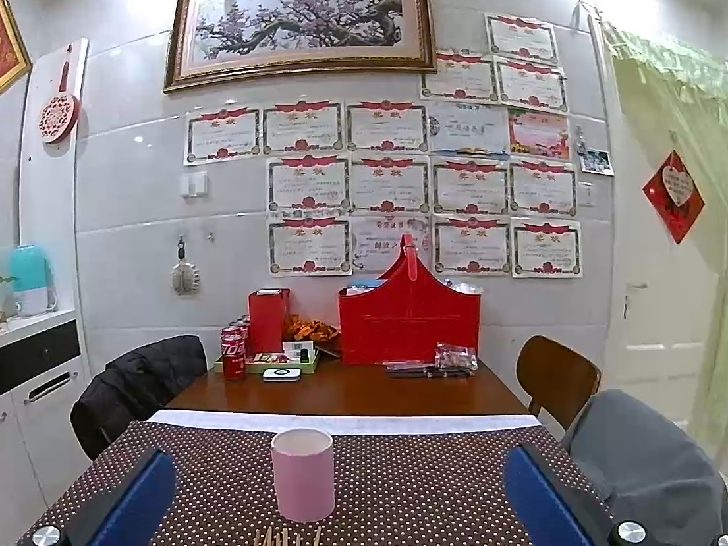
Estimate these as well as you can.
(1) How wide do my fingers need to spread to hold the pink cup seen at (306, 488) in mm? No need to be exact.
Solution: 76 mm
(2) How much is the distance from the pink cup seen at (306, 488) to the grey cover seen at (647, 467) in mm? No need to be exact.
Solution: 550 mm
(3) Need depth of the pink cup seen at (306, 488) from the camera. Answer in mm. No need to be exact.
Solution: 490 mm
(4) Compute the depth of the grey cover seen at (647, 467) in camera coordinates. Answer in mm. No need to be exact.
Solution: 502 mm
